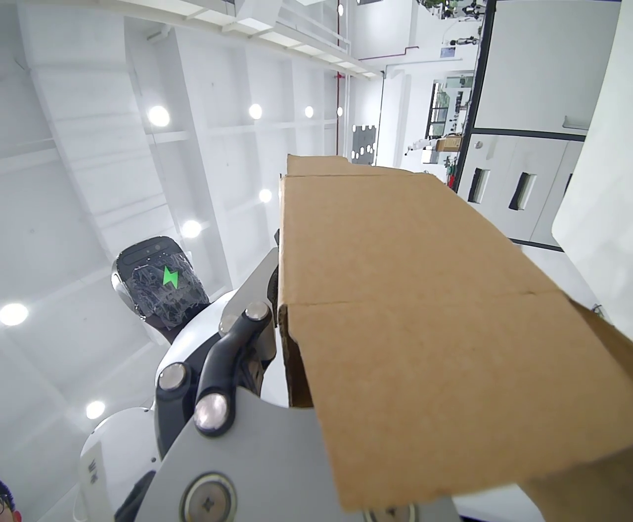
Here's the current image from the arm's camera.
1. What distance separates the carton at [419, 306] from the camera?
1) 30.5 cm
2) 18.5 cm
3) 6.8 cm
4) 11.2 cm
3
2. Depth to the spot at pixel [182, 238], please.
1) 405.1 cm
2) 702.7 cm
1
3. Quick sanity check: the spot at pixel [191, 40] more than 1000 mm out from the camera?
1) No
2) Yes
2
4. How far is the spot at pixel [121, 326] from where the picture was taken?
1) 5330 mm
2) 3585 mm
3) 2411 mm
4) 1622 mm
2
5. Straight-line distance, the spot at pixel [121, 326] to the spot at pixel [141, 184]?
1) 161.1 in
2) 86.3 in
2
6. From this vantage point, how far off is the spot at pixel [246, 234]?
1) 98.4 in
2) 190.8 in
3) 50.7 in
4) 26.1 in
2
